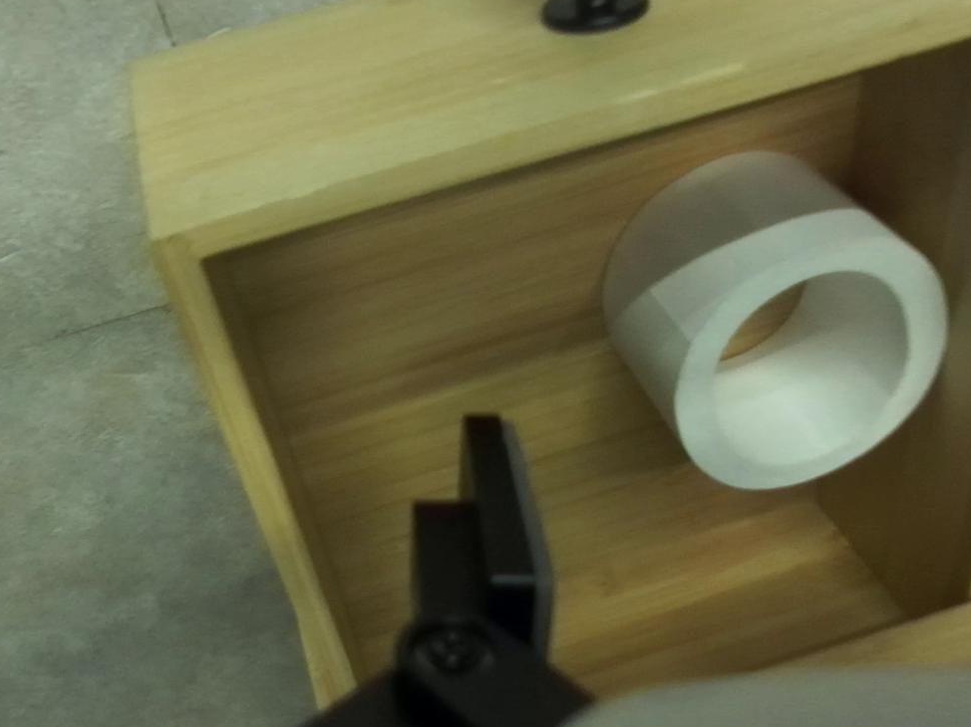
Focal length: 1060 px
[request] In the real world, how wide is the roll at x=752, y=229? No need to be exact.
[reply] 2 inches
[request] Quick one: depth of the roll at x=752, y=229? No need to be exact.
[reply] 8 inches
